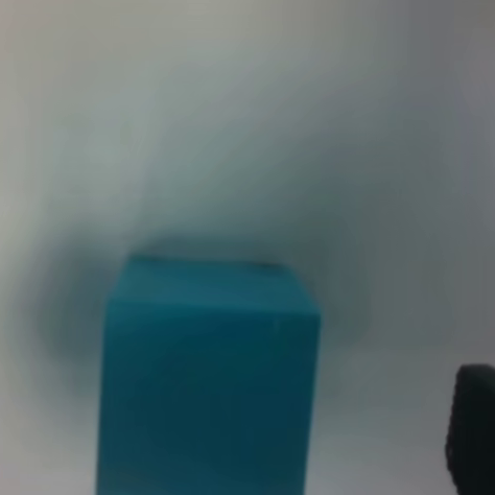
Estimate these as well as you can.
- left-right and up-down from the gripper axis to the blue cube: Right 1 mm, up 7 mm
